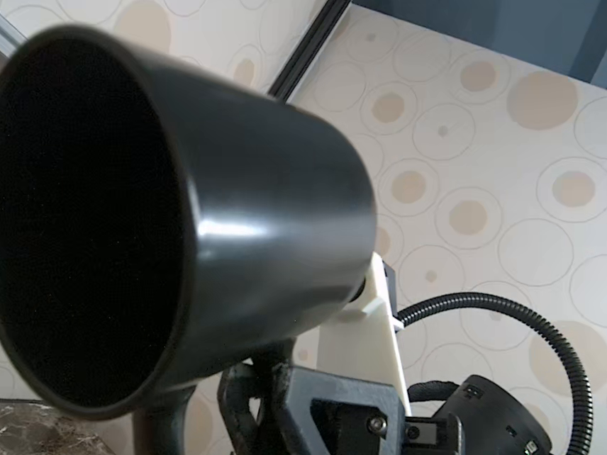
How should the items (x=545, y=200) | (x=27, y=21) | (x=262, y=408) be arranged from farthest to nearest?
(x=545, y=200) → (x=27, y=21) → (x=262, y=408)

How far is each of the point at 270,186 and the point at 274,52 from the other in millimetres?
889

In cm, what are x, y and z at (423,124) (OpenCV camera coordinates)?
(21.2, -16.9, 90.5)

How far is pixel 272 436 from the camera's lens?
15.8cm

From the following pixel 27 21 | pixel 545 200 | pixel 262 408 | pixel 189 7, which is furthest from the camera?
pixel 545 200

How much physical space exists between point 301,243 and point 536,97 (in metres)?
0.86

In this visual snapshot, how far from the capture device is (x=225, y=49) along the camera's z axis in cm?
83.1

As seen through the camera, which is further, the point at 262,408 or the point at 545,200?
the point at 545,200

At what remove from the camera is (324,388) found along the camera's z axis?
17.7 cm

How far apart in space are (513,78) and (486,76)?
0.04 metres

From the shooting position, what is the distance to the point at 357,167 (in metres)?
0.15

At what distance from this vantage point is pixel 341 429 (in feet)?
0.62

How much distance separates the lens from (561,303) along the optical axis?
2.476ft

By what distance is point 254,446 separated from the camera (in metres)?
0.16

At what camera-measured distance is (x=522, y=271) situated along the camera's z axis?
0.78 m

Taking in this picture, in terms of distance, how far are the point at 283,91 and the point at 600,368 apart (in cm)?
70.3

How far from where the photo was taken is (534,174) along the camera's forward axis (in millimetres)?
828

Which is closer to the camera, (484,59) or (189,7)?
(189,7)

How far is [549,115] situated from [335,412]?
0.80 metres

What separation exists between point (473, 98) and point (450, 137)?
0.255 feet

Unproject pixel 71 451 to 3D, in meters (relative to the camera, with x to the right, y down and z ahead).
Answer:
(-0.361, 0.327, 0.682)

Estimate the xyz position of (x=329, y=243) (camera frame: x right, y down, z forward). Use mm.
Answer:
(7, 5, 135)

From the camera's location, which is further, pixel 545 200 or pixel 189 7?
pixel 545 200
